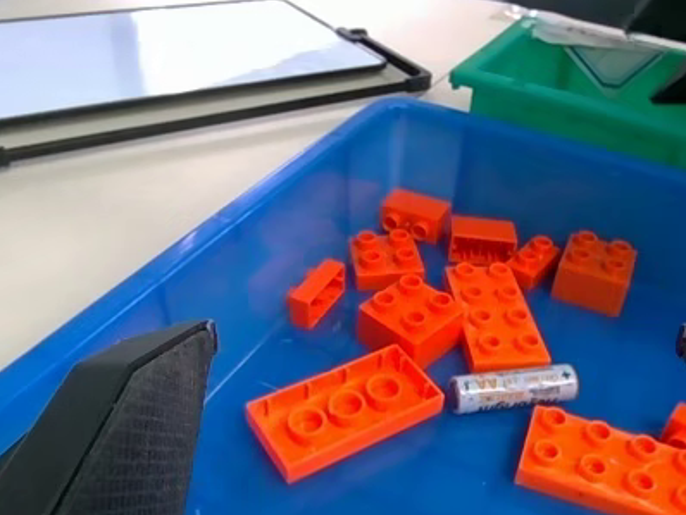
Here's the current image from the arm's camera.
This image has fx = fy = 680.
Operator: Where along the depth axis is the surface at (121, 422), counting from the camera? (in cm) Leave out the unit.
Robot: 7.0
Operator: Figure out whether the surface at (443, 490) or the surface at (202, 136) is nearer the camera.
Robot: surface at (443, 490)
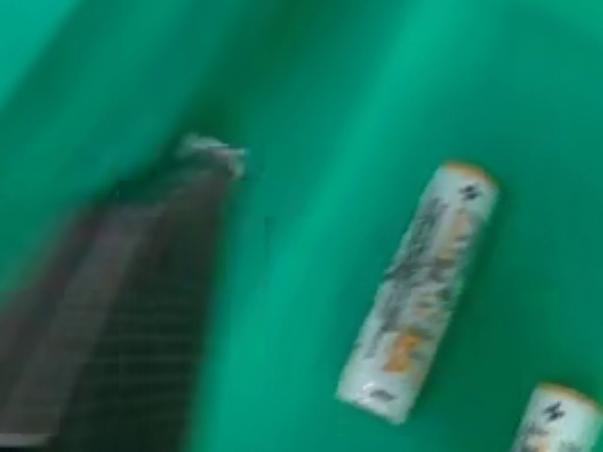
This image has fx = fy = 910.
Operator: Where along the depth axis is the surface at (446, 361), counting from the camera? (in cm) Leave out the unit.
Robot: 18.6
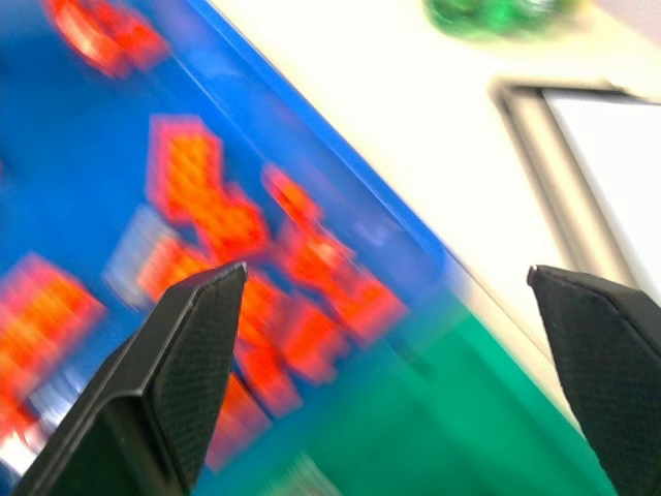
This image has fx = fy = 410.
Operator: Where along the depth axis is the surface at (31, 448), counting from the camera? (in cm) Leave out the unit.
Robot: 16.4
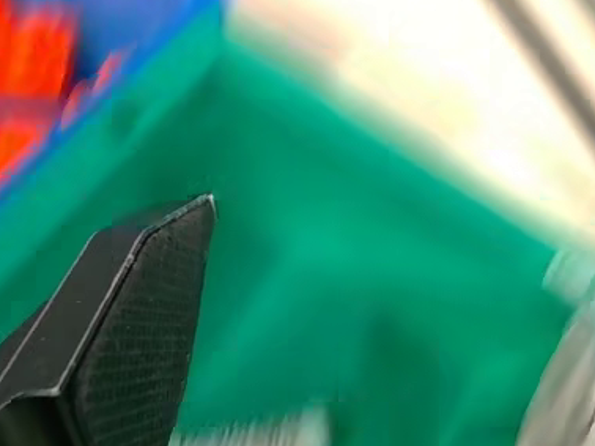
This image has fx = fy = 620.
Operator: Where along the depth axis is the surface at (202, 79), counting from the camera? (in cm) Leave out the unit.
Robot: 13.2
